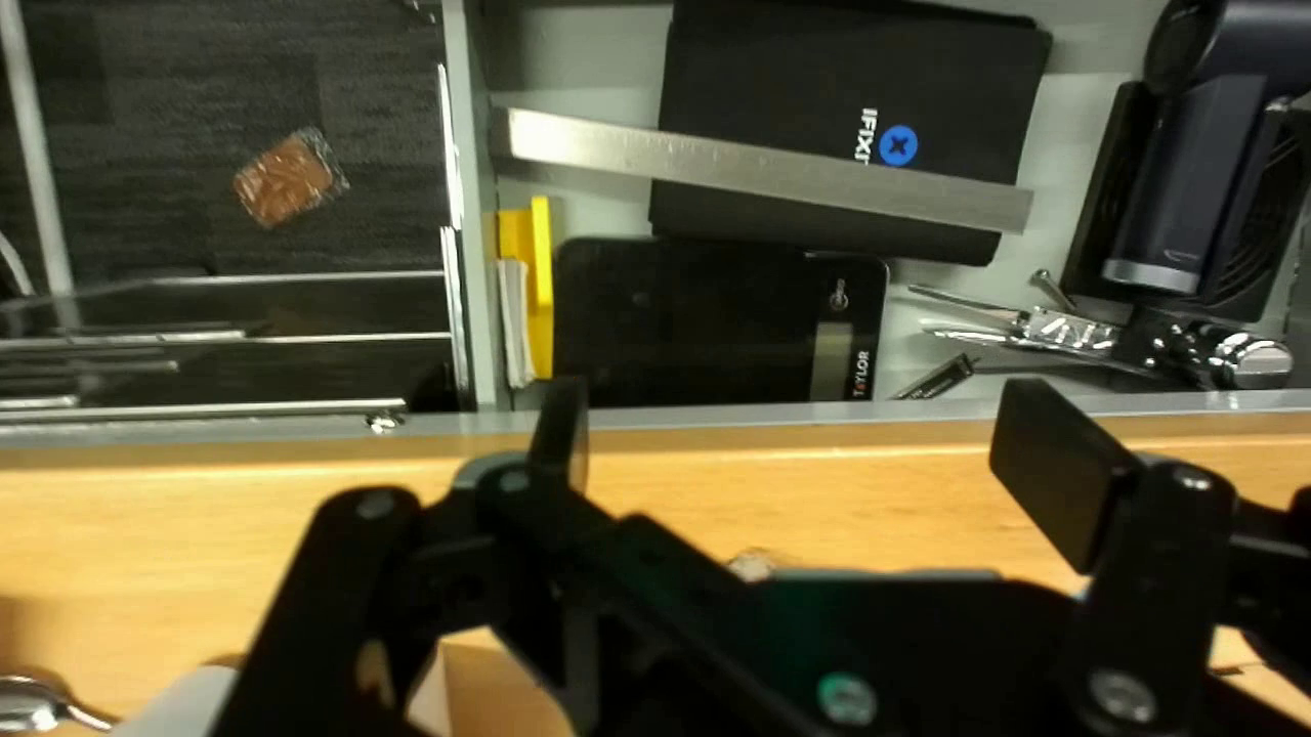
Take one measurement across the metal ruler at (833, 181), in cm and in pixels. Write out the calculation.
Physical size ≈ 31.3 cm
Opposite edges: (493, 129), (1028, 212)
Size in pixels = √((1028 − 493)² + (212 − 129)²) = 541 px
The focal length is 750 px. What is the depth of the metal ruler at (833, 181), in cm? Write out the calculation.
Distance from the camera = focal length × physical size ÷ size in pixels = 750 × 31.3 ÷ 541 = 43.4 cm
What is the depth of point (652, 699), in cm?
7.9
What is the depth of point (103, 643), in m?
0.391
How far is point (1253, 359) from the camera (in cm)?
45.7
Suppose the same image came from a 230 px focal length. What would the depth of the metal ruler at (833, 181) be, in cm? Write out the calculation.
Distance from the camera = focal length × physical size ÷ size in pixels = 230 × 31.3 ÷ 541 = 13.3 cm
